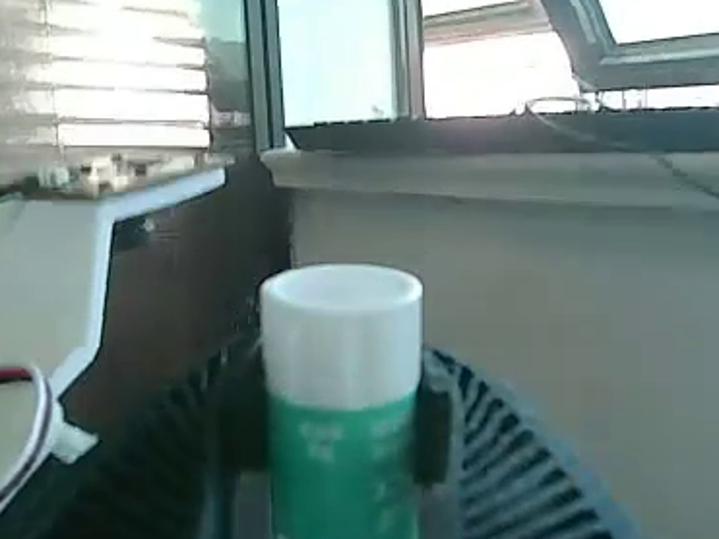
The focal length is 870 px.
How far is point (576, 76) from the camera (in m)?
1.102
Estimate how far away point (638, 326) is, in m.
0.542
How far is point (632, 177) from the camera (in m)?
0.501
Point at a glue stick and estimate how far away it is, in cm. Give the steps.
Location: (338, 456)
Edge pixels: (270, 460), (413, 460)
Size in the image = 413 − 270 = 143 px
Actual size ≈ 1.9 cm
Distance = focal length × actual size ÷ size in the image = 870 × 1.9 ÷ 143 = 11.6 cm
